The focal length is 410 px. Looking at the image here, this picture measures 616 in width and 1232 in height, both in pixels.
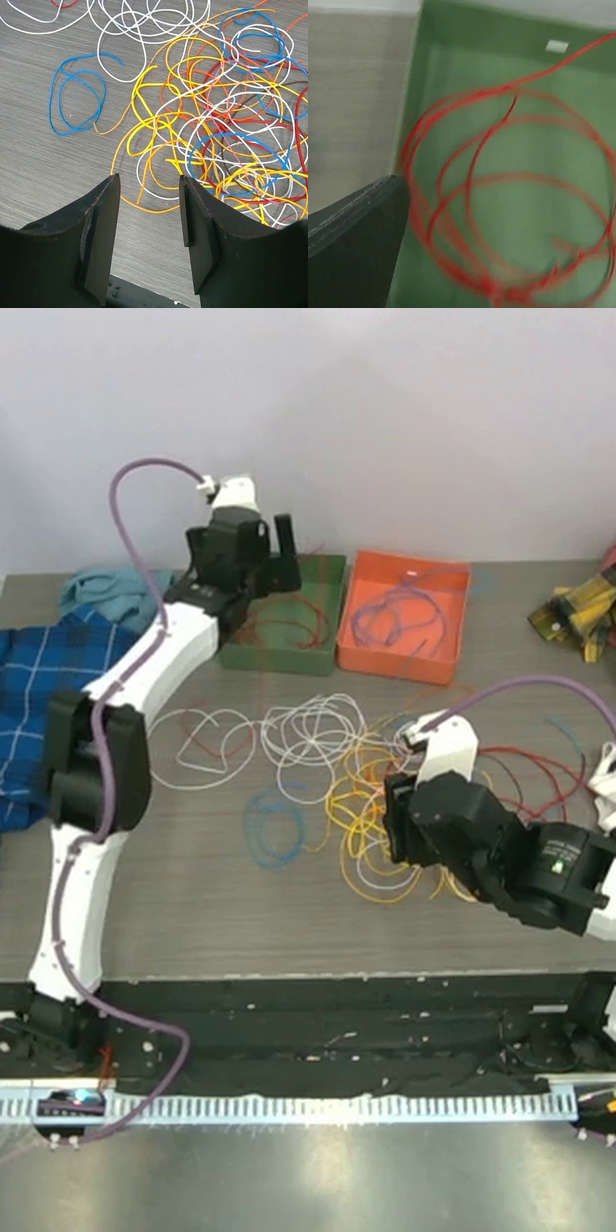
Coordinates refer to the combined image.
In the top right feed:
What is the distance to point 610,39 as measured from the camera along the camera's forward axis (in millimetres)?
262

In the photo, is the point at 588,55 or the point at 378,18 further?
the point at 378,18

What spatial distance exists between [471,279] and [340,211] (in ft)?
0.602

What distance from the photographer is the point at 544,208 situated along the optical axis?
11.33 inches

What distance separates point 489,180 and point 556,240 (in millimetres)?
63

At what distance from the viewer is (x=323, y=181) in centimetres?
29.4

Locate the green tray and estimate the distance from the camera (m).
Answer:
(483, 21), 0.267 m

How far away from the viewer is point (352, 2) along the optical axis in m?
0.314

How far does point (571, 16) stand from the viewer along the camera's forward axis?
1.022 feet

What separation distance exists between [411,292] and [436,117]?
0.388 feet

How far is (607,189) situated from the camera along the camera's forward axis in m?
0.290

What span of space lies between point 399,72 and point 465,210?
0.111m

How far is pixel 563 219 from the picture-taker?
0.939 feet

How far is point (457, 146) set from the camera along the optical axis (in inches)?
11.68

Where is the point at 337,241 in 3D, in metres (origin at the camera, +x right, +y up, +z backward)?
(-0.028, -0.020, -0.102)

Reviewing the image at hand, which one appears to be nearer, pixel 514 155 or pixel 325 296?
pixel 325 296

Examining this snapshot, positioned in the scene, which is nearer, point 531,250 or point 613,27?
point 531,250

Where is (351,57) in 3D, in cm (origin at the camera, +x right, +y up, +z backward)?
(-7.8, 7.0, -31.3)
